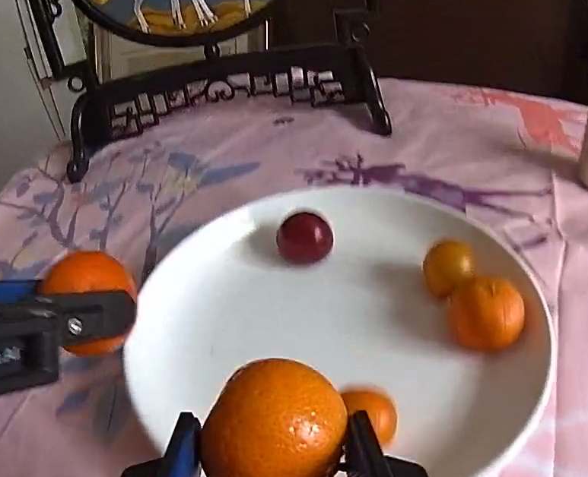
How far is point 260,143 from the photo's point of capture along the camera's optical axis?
1.718ft

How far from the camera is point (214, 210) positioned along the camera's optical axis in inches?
16.53

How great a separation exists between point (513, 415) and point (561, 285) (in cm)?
13.6

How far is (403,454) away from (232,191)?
0.965 feet

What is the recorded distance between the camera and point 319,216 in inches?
13.03

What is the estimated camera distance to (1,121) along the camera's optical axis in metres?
1.235

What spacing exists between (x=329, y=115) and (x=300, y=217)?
0.283m

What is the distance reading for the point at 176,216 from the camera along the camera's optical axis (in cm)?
42.3

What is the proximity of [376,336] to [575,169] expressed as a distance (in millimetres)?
323

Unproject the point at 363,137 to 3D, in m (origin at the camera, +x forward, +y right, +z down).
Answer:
(0.516, 0.077, -0.115)

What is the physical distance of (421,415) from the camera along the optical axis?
23.5 cm

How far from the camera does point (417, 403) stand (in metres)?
0.242

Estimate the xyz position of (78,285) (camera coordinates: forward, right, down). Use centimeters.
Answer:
(17.7, -8.8, 1.7)

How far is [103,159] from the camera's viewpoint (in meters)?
0.562

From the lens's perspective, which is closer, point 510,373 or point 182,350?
point 510,373

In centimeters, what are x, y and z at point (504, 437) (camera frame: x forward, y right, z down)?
(19.5, 10.4, 9.3)

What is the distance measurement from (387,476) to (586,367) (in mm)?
236

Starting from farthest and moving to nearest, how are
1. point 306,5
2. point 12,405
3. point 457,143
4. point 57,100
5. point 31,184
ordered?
point 57,100 → point 306,5 → point 31,184 → point 457,143 → point 12,405

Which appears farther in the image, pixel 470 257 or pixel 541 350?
pixel 470 257

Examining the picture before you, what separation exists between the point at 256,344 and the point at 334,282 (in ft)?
0.238

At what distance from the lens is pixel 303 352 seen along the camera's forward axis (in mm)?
278

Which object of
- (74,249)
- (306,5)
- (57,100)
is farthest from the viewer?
(57,100)

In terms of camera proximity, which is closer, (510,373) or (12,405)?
(510,373)
